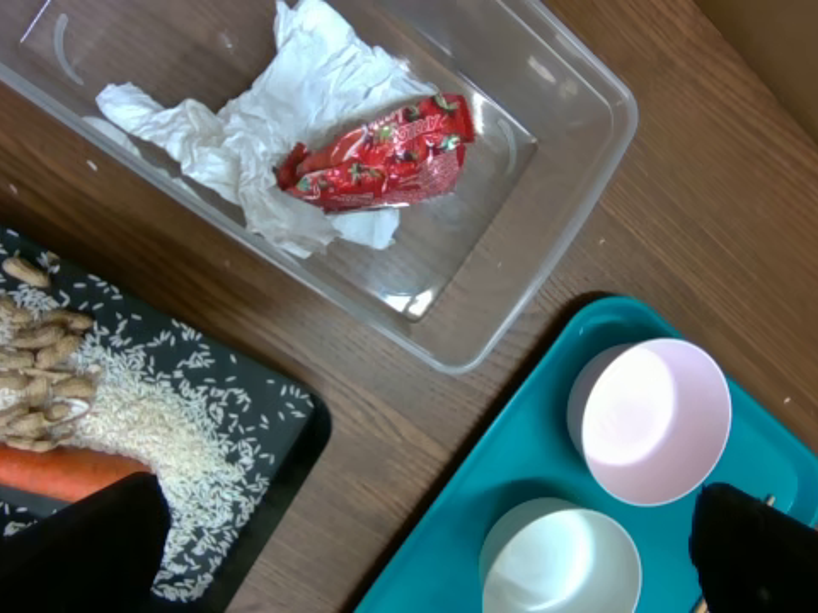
the move, not forward, that aims the claw at the red wrapper at [389, 164]? Reply in plain English.
=> 1.0 inches to the left and 0.3 inches up in the end effector's frame.
the move, not forward, that aims the claw at the white bowl at [559, 562]? Reply in plain English.
=> 3.7 inches to the right and 10.9 inches down in the end effector's frame.
How far should the end effector advance along its axis to be level with the white bowl at [559, 562]? Reply in plain English.
=> About 8.4 inches.
How far are the gripper fingertips from the carrot at [63, 474]? Reply in plain English.
=> My estimate: 12.6 inches.
The gripper tips — how far from the teal serving tray at [522, 465]? Reply in plain English.
=> I estimate 13.3 inches.
How far must I push the gripper forward so the fingertips line up with the red wrapper at [389, 164]? Reply in plain English.
=> About 9.6 inches along the axis.
